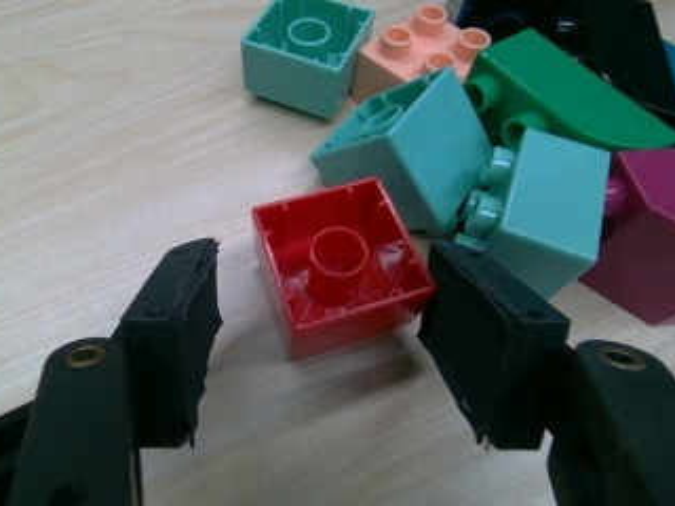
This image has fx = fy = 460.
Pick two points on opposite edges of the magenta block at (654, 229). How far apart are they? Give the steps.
Physical span: about 4.2 cm
Endpoints: (654, 150), (654, 323)
Apparent span = 323 - 150 = 173 px
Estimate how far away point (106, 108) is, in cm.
15.4
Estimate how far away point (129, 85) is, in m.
0.160
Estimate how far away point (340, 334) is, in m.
0.091
